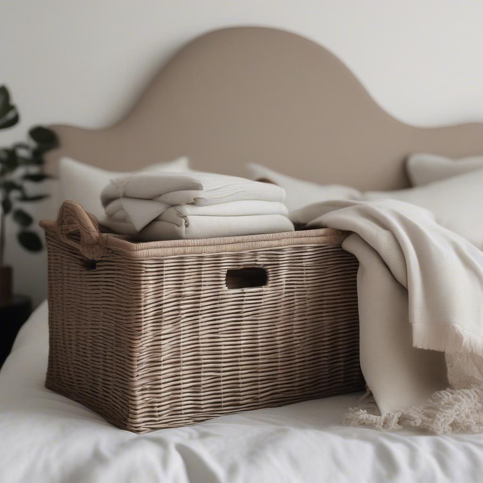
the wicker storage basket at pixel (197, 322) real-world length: 0.43 meters
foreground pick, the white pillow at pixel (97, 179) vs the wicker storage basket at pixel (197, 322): the wicker storage basket
